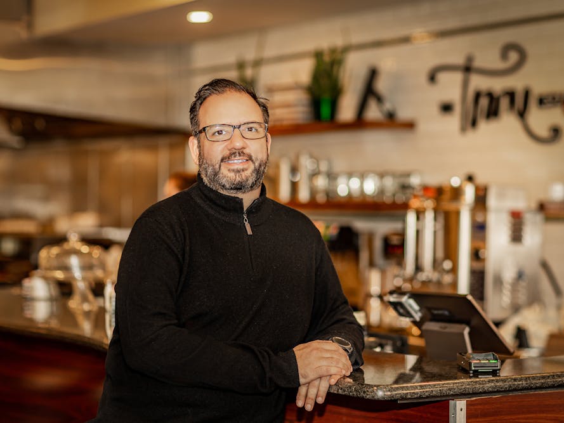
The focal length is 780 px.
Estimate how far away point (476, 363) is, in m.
2.191
